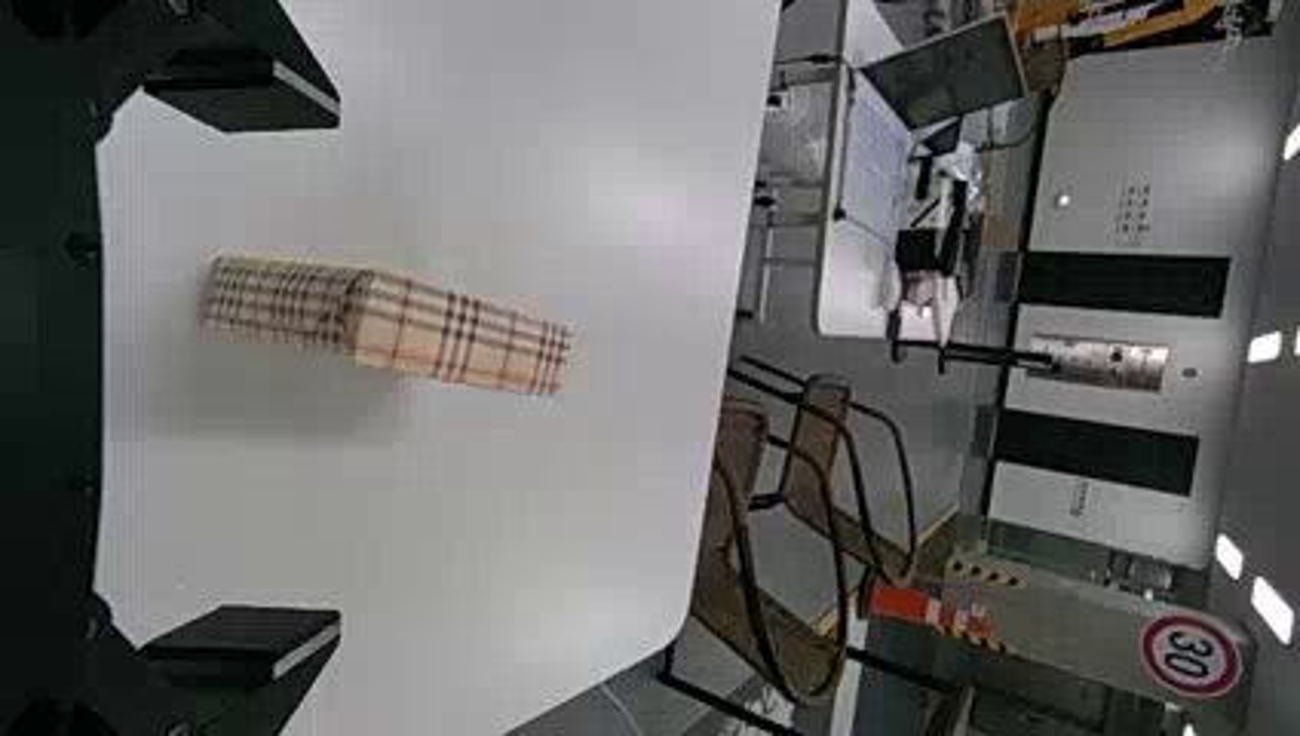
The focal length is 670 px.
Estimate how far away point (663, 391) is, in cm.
56.3
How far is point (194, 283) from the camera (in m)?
0.260
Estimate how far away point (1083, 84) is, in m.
9.061
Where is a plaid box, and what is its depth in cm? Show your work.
Pixel: (461, 338)
Endpoints: (206, 278), (567, 364)
Span in pixels = sqrt((567 - 206)^2 + (364 - 278)^2) = 371 px
True span: about 14.6 cm
Depth = focal length * true span / span in pixels = 670 * 14.6 / 371 = 26.4 cm
